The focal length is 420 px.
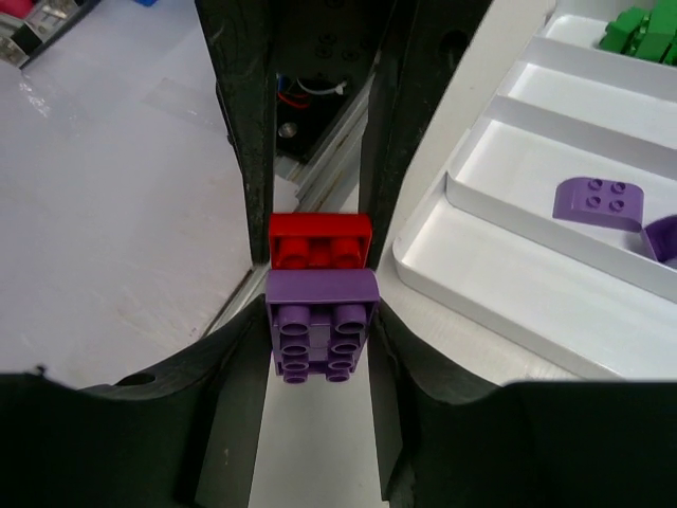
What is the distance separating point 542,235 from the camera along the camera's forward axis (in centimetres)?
32.4

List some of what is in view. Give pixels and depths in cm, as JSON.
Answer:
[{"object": "purple brick", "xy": [321, 328], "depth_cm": 12.4}]

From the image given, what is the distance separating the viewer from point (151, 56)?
541mm

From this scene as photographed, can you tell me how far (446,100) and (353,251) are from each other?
0.347 meters

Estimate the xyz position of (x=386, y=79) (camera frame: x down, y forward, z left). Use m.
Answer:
(-0.053, 0.120, -0.014)

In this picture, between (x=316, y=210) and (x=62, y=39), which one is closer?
(x=316, y=210)

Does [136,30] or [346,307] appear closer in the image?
[346,307]

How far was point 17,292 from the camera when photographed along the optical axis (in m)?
0.425

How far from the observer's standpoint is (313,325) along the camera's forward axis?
122mm

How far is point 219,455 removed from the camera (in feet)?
0.263

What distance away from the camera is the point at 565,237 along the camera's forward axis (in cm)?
30.9

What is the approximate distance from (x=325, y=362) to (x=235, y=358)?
61mm

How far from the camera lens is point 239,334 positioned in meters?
0.105

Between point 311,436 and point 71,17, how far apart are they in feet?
2.275

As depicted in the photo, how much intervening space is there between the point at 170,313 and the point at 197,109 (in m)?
0.248

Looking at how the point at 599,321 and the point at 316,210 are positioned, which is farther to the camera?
the point at 316,210

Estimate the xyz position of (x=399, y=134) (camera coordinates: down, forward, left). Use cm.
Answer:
(-3.7, 12.3, -1.8)

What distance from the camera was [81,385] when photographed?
36.7cm
